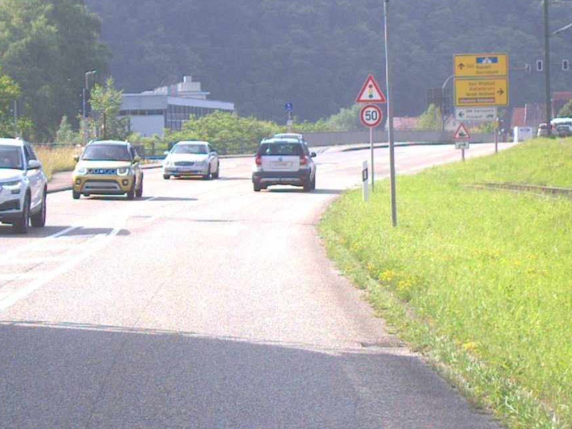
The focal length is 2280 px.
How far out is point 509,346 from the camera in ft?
50.5

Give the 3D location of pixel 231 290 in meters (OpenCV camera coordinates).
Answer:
(-0.56, 0.77, 23.18)

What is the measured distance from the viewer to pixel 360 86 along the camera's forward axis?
5874 cm

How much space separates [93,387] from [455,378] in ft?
8.13

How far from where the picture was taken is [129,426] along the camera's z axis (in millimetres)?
12328

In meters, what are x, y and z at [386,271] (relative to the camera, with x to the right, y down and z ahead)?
(1.12, 0.63, 25.48)

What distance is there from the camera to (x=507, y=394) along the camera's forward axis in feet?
45.0

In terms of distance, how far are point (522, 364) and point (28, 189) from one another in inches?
1027

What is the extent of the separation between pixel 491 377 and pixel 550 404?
205 cm

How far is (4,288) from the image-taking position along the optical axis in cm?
2319

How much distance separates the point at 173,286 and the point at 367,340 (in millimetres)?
6113

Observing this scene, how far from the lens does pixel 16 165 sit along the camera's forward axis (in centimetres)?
3986

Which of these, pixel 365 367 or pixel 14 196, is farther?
pixel 14 196

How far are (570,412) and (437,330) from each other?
6.00 m

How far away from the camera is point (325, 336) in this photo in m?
18.2

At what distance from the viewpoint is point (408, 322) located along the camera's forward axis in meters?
19.4

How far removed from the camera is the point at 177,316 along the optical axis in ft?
65.8

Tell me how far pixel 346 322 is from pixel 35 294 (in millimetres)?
4409

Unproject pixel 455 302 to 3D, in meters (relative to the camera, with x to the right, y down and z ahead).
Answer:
(1.42, 0.74, 19.32)
